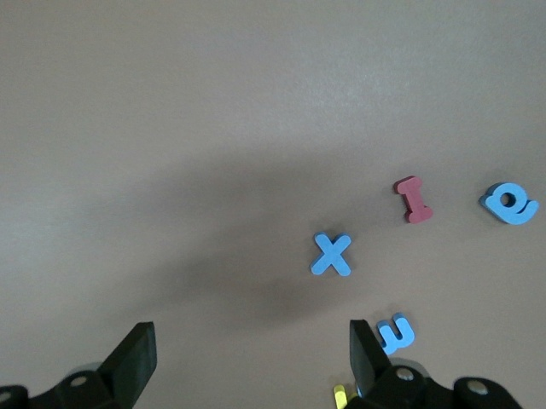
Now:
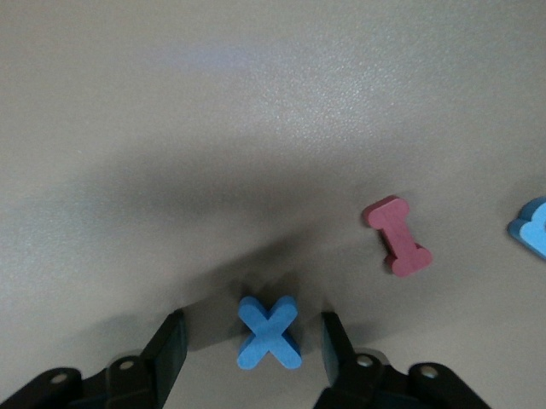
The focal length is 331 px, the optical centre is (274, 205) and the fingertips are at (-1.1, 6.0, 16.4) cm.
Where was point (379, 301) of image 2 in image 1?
[399, 238]
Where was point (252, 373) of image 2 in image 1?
[318, 279]
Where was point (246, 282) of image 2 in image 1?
[320, 222]
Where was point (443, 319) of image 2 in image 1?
[437, 252]
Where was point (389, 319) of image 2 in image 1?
[405, 250]
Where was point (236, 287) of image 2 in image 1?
[313, 224]
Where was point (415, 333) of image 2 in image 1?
[420, 260]
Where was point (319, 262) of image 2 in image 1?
[365, 213]
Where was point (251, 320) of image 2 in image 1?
[322, 244]
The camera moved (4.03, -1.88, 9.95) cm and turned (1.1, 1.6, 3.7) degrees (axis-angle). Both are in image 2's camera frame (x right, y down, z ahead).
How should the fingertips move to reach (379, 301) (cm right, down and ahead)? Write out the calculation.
In image 1: (399, 238)
Lens distortion: small
Corrected for the turn = (399, 238) rotated by (-1.1, -1.6, -3.7) degrees = (391, 236)
Disparity in y = 236 - 301 = -65 px
Pixels from centre = 236 - 205 = 31 px
Depth = (focal length · move down - pixels from centre · move ahead) / disparity = (331 · (-1.88) - 31 · 9.95) / (-65) = (-622.28 - 308.45) / (-65) = -930.73 / (-65) = 14.3 cm
Right of the camera = (x - centre x) · depth / focal length = (379 - 274) · 14.3 / 331 = 4.5 cm
Down from the camera = (y - centre y) · depth / focal length = (301 - 205) · 14.3 / 331 = 4.1 cm
From the fingertips = (right, down, depth) - fingertips = (4.5, 4.1, 14.3) - (-1.1, 6.0, 16.4) = (5.6, -1.9, -2.1) cm
If I closed now, would that point be between the fingertips? no
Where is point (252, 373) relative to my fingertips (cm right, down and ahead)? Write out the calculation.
In image 1: (318, 279)
Lens distortion: small
Corrected for the turn = (318, 279) rotated by (-1.1, -1.6, -3.7) degrees = (314, 283)
Disparity in y = 283 - 373 = -90 px
Pixels from centre = 283 - 205 = 78 px
Depth = (focal length · move down - pixels from centre · move ahead) / disparity = (331 · (-1.88) - 78 · 9.95) / (-90) = (-622.28 - 776.1) / (-90) = -1398.38 / (-90) = 15.5 cm
Right of the camera = (x - centre x) · depth / focal length = (252 - 274) · 15.5 / 331 = -1.0 cm
Down from the camera = (y - centre y) · depth / focal length = (373 - 205) · 15.5 / 331 = 7.9 cm
From the fingertips = (right, down, depth) - fingertips = (-1.0, 7.9, 15.5) - (-1.1, 6.0, 16.4) = (0.1, 1.9, -0.9) cm
If I closed now, would that point be between the fingertips? no
